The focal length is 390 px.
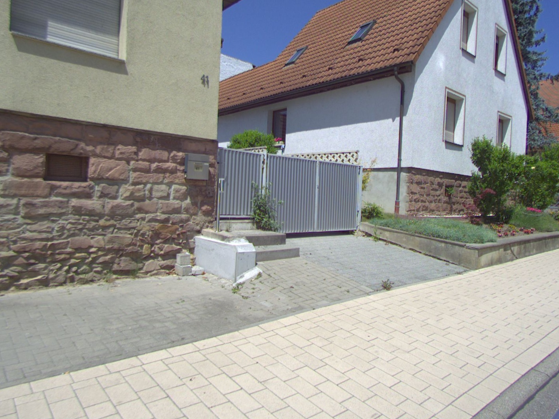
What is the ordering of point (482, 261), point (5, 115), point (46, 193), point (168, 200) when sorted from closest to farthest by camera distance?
point (5, 115), point (46, 193), point (168, 200), point (482, 261)

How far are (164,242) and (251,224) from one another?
1606mm

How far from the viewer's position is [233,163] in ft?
21.5

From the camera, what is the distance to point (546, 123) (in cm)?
2546

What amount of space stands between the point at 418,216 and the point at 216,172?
519 centimetres

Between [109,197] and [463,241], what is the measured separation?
6.11 metres

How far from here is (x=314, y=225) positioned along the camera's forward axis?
8001 mm

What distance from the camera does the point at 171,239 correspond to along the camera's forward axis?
5.90 m

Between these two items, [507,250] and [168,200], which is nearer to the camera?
[168,200]

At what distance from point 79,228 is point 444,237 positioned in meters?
6.31

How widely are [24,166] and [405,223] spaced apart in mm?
6779

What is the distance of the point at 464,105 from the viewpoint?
11819 mm

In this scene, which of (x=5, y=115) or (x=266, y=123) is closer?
(x=5, y=115)

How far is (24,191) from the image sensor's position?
4.56m

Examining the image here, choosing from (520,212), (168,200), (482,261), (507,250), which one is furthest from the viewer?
(520,212)

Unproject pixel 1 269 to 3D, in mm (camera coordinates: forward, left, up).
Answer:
(4500, 3230, -666)

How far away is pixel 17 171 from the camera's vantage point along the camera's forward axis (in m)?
4.52

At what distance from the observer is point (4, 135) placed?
4391mm

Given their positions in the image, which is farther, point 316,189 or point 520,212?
point 520,212

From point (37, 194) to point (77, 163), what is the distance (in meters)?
0.64

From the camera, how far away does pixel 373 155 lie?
10957 millimetres

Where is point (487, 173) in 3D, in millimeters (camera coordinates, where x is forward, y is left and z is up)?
(10368, -5496, 908)

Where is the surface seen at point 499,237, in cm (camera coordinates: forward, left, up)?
(822, -458, -56)
